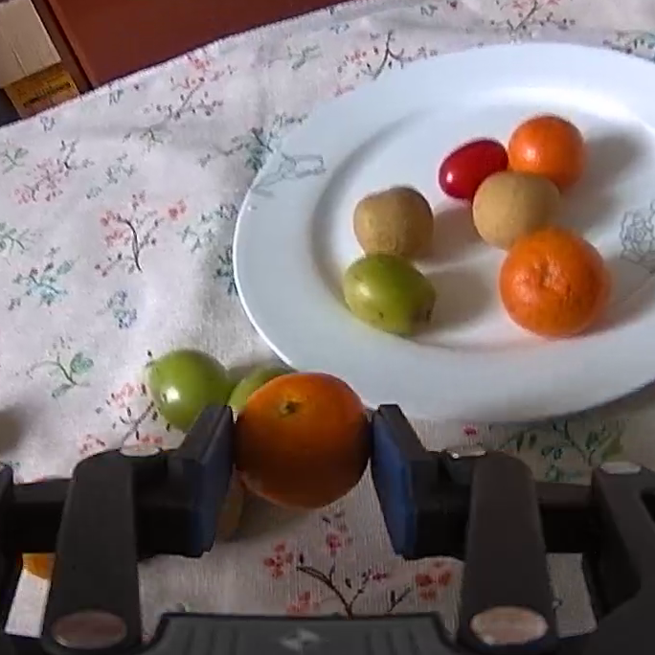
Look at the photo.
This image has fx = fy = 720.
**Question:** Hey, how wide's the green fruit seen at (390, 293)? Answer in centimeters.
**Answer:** About 3cm across.

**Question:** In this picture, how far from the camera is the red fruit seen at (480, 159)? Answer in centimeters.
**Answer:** The depth is 26cm.

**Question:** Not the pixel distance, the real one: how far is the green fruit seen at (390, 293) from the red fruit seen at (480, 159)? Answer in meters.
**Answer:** Best guess: 0.07m.

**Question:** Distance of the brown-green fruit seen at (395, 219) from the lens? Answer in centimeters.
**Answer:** The camera is 24cm from the brown-green fruit seen at (395, 219).

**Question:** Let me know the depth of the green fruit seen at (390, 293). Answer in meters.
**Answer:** The depth is 0.22m.

